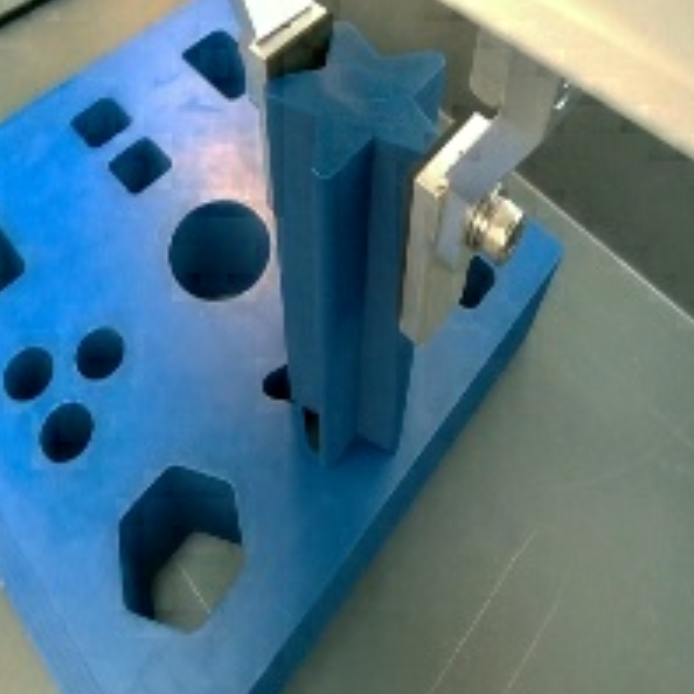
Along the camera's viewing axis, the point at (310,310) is 13.8 cm out.
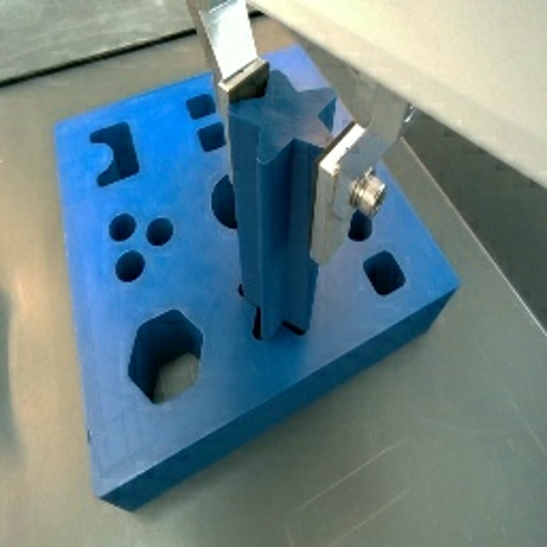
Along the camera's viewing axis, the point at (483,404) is 22.8 cm out.
